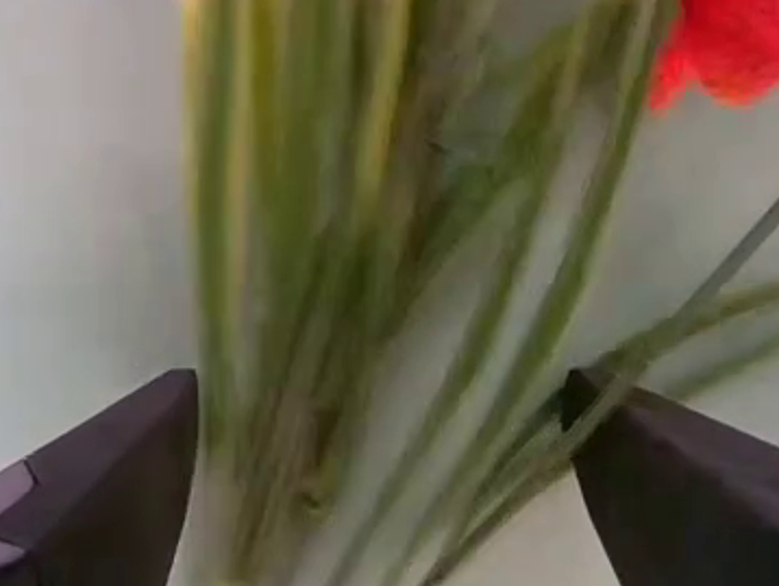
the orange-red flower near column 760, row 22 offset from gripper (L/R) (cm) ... right: 4.5
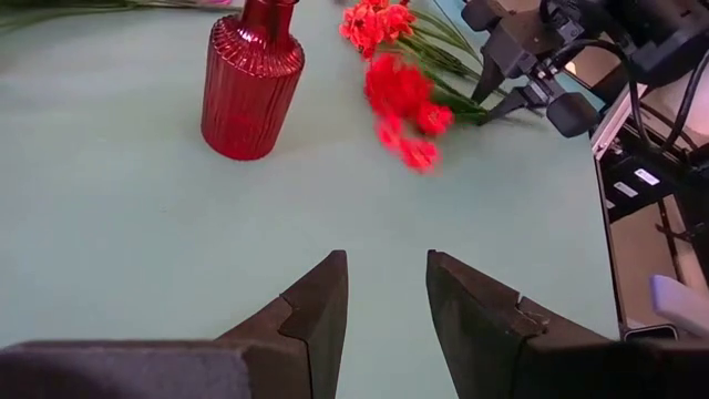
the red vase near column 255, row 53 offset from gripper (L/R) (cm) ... left: 7.1
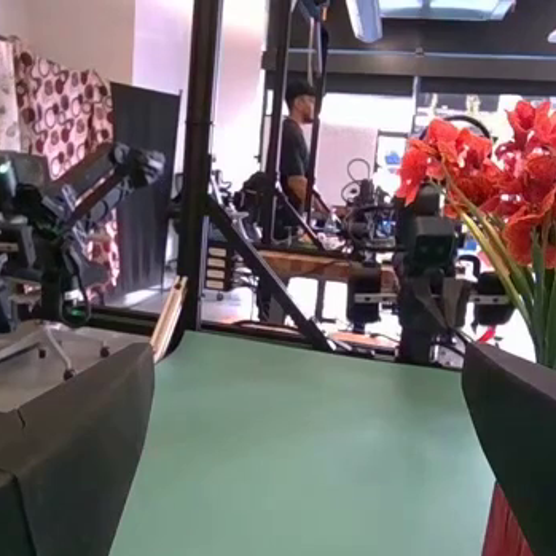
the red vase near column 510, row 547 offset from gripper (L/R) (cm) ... right: 13.2
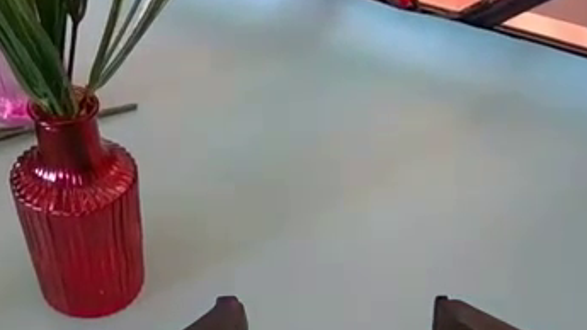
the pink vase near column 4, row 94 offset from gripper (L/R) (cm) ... left: 22.1
